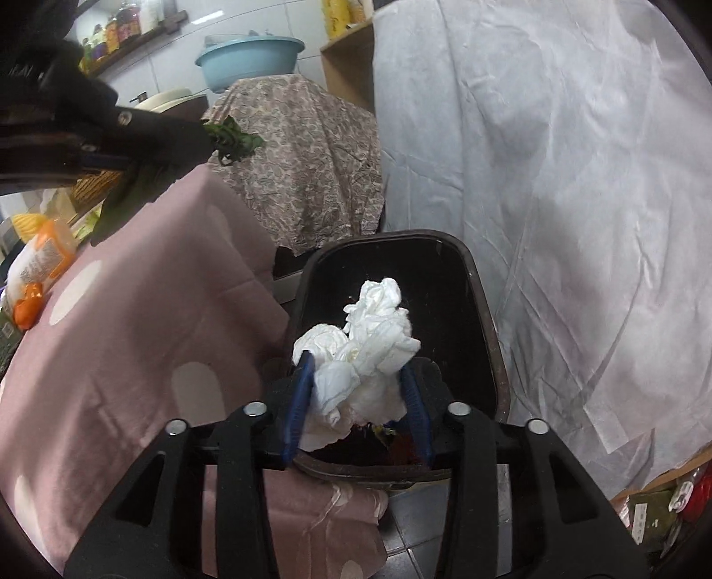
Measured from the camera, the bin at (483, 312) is 25.2 centimeters away.
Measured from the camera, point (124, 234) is 17.0 centimeters away.
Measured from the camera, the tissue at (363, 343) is 11.2 centimeters away.
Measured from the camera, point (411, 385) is 9.3 centimeters away.
